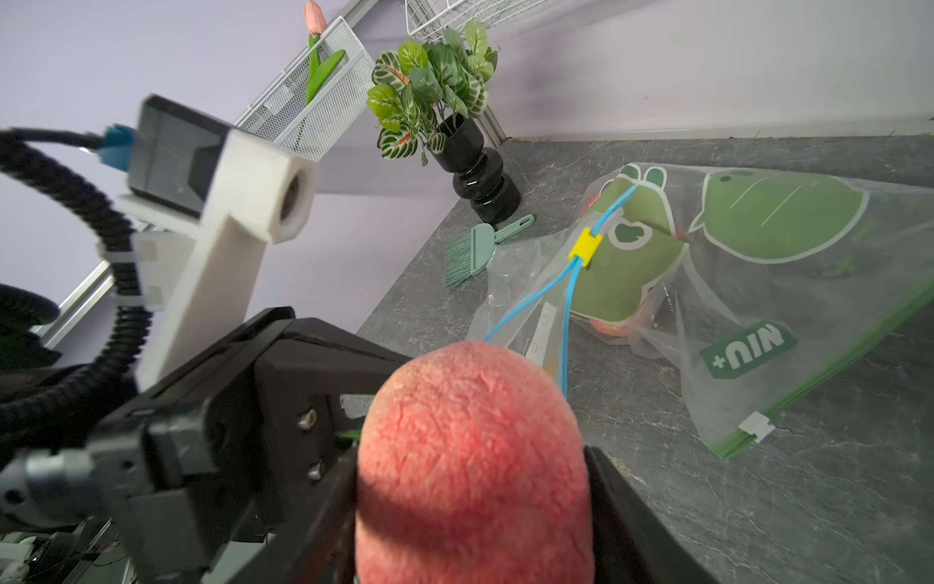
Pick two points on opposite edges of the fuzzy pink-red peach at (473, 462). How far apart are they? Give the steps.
True span ≈ 5.5 cm
Opposite edges: (358, 462), (585, 462)
Span in pixels = 585 - 358 = 227 px
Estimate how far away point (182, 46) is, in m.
0.501
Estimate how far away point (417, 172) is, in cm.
75.3
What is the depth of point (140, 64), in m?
0.484
